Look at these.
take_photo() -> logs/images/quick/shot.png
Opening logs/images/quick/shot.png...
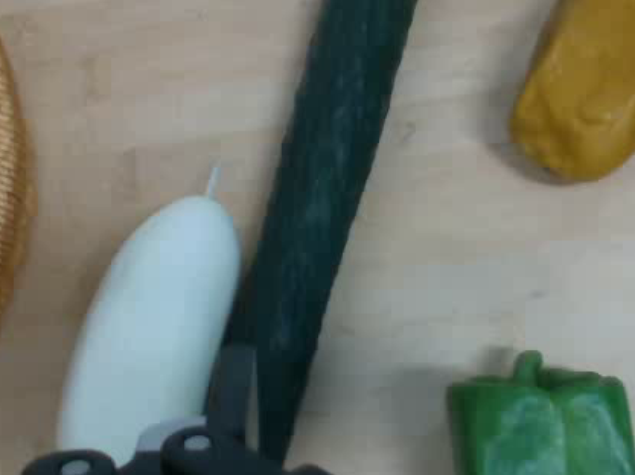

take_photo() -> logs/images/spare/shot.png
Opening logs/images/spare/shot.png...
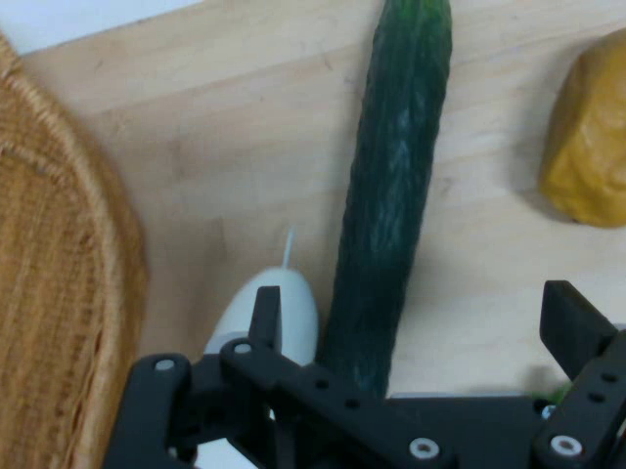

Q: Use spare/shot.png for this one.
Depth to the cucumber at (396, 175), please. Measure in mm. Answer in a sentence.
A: Looking through the camera, the cucumber at (396, 175) is about 258 mm away.
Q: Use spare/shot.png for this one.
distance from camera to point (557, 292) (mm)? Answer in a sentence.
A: Along the camera's viewing axis, point (557, 292) is 172 mm out.
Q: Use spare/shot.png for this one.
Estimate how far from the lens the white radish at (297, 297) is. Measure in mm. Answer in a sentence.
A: The depth of the white radish at (297, 297) is 269 mm.
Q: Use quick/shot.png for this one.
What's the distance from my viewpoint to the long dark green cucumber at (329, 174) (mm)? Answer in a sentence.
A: The z-distance from the camera to the long dark green cucumber at (329, 174) is 351 mm.
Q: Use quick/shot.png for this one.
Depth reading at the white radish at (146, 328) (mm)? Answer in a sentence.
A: From the lens, the white radish at (146, 328) is about 328 mm away.
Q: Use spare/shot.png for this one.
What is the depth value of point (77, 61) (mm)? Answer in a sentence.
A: The scene depth at point (77, 61) is 325 mm.
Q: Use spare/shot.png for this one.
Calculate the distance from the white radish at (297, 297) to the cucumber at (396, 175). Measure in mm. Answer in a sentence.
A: The distance of the white radish at (297, 297) from the cucumber at (396, 175) is about 71 mm.
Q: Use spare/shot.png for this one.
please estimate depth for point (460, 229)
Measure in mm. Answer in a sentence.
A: Along the camera's viewing axis, point (460, 229) is 292 mm out.
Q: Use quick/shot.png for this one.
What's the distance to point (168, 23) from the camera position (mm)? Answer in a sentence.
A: Point (168, 23) appears at a camera distance of 411 mm.
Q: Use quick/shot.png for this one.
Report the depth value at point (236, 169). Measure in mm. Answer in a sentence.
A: In camera coordinates, point (236, 169) has a depth of 395 mm.
